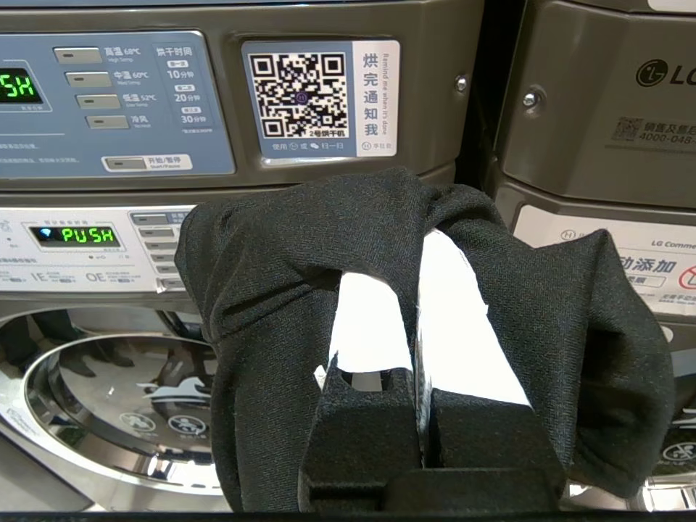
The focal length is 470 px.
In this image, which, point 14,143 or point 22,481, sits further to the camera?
point 22,481

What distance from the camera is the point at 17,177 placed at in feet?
1.190

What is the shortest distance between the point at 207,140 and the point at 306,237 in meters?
0.238

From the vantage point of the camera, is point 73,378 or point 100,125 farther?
point 73,378

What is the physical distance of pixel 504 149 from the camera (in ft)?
1.194

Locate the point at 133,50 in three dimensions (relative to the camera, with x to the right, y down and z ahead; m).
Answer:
(-0.130, -0.128, 0.293)

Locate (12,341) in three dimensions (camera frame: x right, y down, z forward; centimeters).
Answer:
(-38.8, 9.3, 56.1)

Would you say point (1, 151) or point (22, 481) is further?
point (22, 481)

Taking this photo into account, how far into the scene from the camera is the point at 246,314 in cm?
13.7

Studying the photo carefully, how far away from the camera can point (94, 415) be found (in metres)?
0.703

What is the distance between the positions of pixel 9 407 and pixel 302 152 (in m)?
0.605

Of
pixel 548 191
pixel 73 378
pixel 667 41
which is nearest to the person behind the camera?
pixel 667 41

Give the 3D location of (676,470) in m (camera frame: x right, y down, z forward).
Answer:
(0.498, 0.317, 0.699)

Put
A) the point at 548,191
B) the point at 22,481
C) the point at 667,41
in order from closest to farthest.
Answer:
the point at 667,41 → the point at 548,191 → the point at 22,481

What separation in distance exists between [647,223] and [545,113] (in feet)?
0.418

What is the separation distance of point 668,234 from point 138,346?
1.833 ft

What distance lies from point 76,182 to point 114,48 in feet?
0.393

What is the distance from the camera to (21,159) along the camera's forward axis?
13.80 inches

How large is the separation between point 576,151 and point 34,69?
0.360 metres

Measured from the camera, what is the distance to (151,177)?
36.1cm

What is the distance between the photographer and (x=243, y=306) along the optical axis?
0.138 metres

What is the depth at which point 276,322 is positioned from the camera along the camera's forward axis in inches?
5.35

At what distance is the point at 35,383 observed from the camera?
63.0 centimetres
